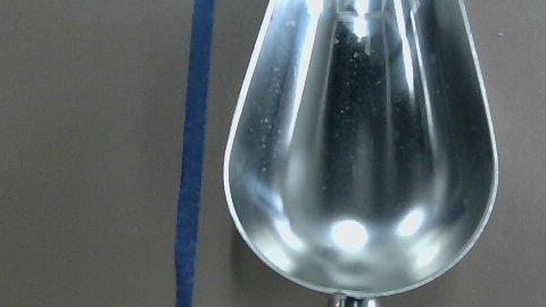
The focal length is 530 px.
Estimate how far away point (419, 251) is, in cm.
19.7
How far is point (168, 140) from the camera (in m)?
0.24
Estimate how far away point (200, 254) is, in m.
0.23
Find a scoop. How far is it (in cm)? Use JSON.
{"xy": [362, 154], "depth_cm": 21.8}
